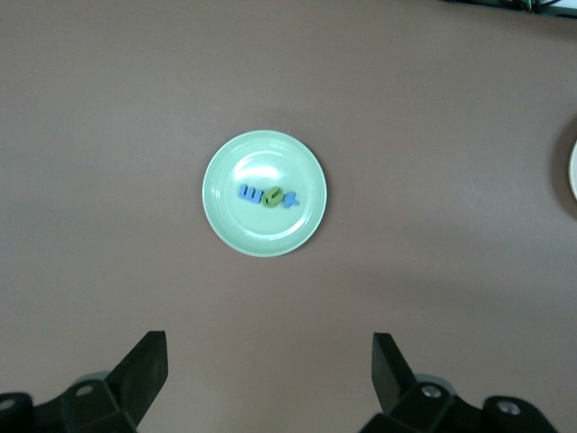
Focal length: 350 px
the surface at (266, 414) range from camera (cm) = 61.8
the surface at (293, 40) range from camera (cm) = 55.3
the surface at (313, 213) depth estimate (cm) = 56.1
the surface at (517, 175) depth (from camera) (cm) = 54.3
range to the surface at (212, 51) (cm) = 56.5
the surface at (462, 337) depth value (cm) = 57.5
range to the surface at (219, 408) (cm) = 62.5
